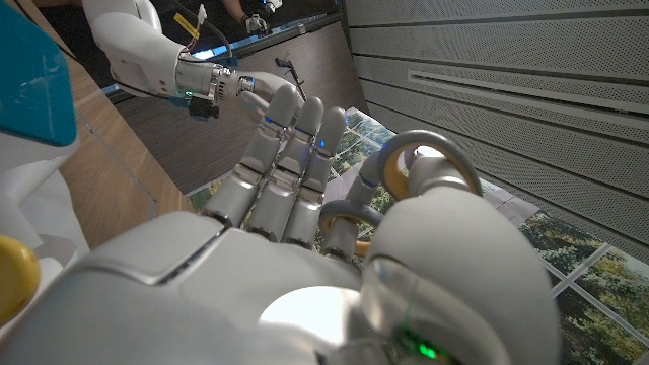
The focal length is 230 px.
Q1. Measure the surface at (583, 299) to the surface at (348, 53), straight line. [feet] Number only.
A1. 7.1

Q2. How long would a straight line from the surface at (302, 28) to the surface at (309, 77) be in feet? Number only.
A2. 1.1

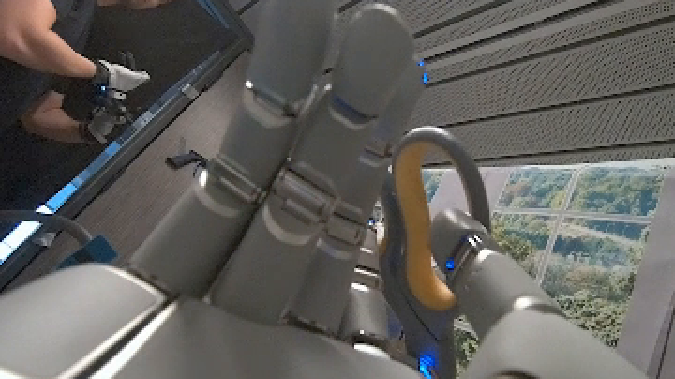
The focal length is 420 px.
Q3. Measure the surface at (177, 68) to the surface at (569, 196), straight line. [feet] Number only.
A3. 6.0

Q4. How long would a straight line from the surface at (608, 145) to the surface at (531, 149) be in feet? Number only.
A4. 0.9

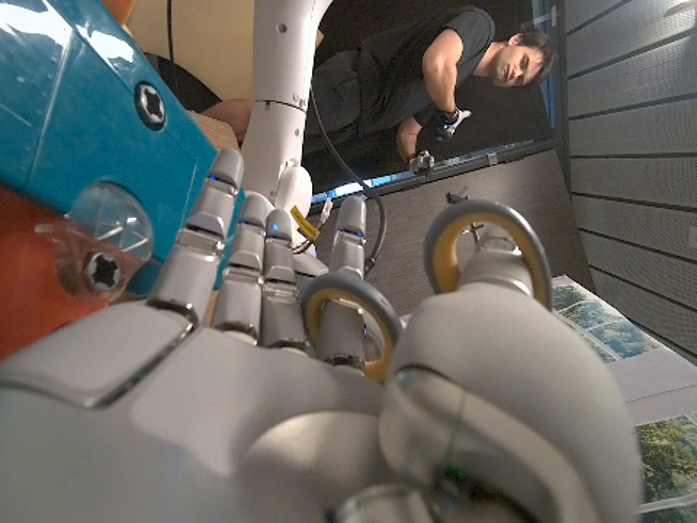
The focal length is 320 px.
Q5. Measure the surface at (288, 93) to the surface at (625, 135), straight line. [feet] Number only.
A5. 6.1

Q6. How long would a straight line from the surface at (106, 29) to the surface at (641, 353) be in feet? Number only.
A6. 3.1

